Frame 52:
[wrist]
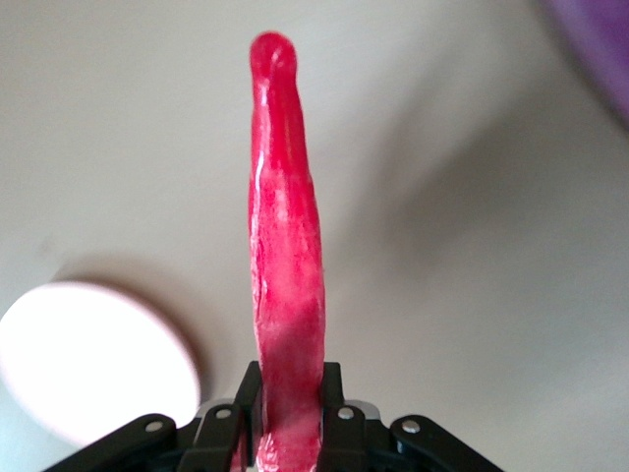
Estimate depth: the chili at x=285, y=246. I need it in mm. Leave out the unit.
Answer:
124
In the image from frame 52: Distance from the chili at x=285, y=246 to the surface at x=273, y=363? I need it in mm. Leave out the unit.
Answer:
42
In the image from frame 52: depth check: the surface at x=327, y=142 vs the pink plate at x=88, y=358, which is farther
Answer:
pink plate at x=88, y=358
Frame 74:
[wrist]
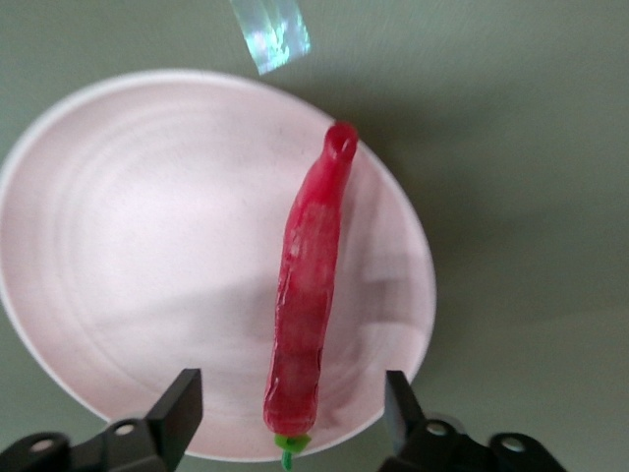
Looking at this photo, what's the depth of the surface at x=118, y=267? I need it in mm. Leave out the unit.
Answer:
185
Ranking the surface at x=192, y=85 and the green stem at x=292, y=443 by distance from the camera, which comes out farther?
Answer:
green stem at x=292, y=443
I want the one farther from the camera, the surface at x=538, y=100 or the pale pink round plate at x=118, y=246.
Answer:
pale pink round plate at x=118, y=246
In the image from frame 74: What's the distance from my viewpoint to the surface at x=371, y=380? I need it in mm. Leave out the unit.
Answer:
190
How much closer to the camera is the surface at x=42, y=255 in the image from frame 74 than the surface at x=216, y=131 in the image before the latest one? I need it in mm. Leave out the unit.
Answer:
99
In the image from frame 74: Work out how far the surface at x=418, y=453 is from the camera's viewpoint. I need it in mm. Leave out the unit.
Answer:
95
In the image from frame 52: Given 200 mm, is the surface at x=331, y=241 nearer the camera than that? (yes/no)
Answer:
no
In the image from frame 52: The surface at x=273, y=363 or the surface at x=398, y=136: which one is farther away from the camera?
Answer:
surface at x=398, y=136
